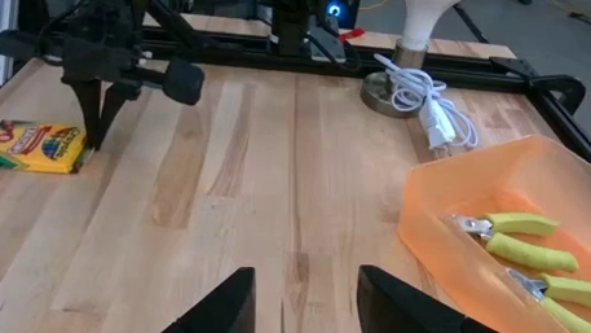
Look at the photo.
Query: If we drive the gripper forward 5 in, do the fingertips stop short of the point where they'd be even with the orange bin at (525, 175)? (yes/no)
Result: yes
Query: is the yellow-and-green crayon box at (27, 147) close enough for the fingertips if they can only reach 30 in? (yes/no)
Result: yes
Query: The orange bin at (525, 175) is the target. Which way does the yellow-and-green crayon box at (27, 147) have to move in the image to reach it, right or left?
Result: right
